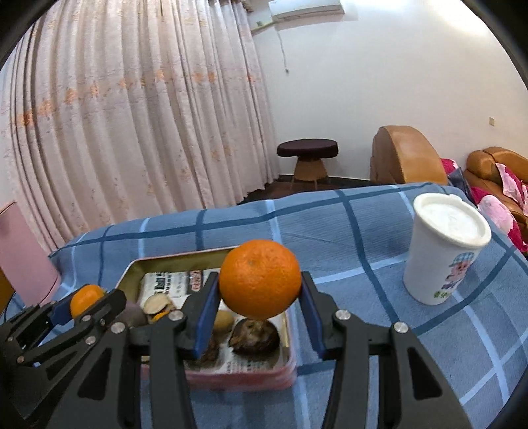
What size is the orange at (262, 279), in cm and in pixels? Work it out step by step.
True size ~ 4.3 cm
Edge pixels: (219, 279), (300, 279)
Size in pixels = 300 - 219 = 81 px
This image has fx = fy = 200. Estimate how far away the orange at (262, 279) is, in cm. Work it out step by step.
Distance from the camera = focal length * true size / size in pixels = 200 * 4.3 / 81 = 10.6 cm
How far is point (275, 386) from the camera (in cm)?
12.0
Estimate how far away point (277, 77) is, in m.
1.902
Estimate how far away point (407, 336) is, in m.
0.054
